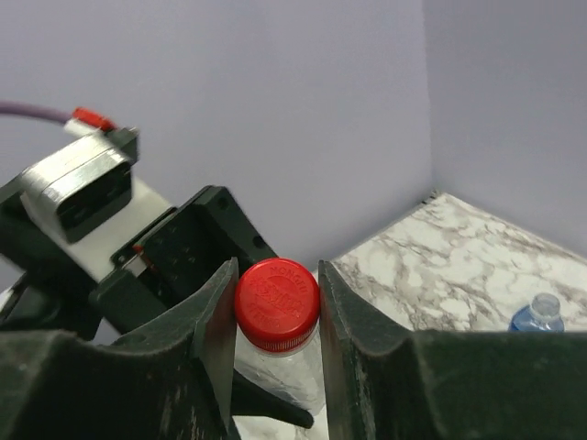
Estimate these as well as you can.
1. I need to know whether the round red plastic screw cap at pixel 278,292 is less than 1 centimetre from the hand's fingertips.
no
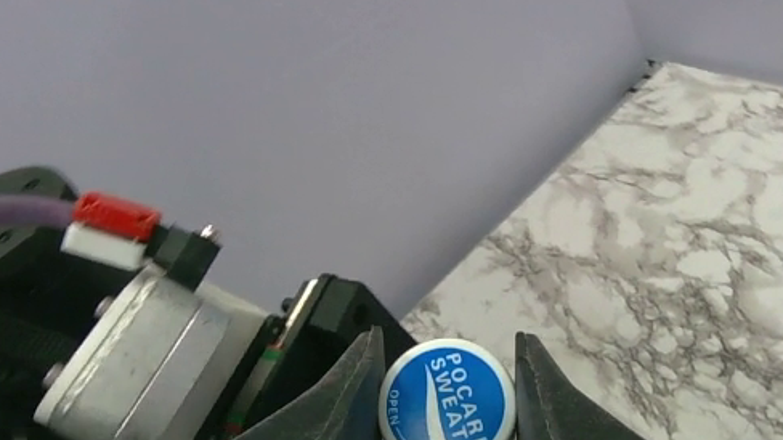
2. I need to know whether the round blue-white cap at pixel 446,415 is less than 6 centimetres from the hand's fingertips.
yes
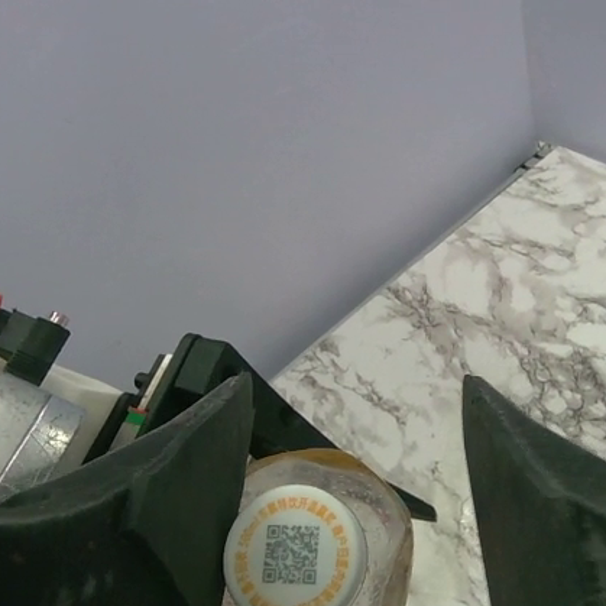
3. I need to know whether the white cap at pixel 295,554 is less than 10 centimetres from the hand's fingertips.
yes
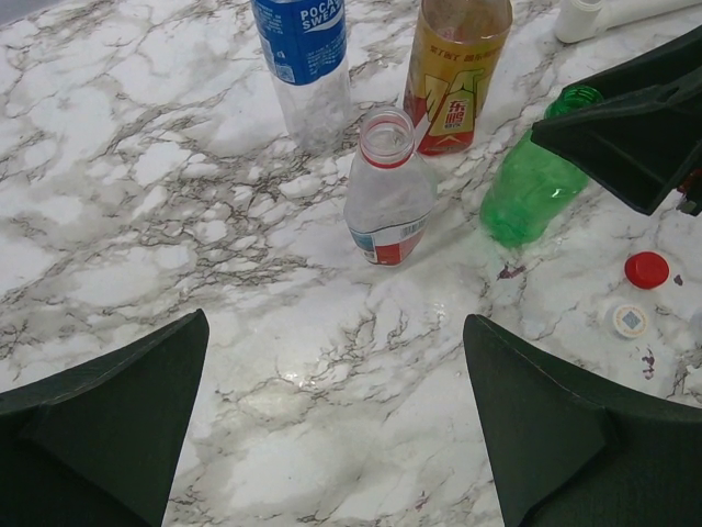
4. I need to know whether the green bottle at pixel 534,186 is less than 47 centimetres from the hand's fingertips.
yes
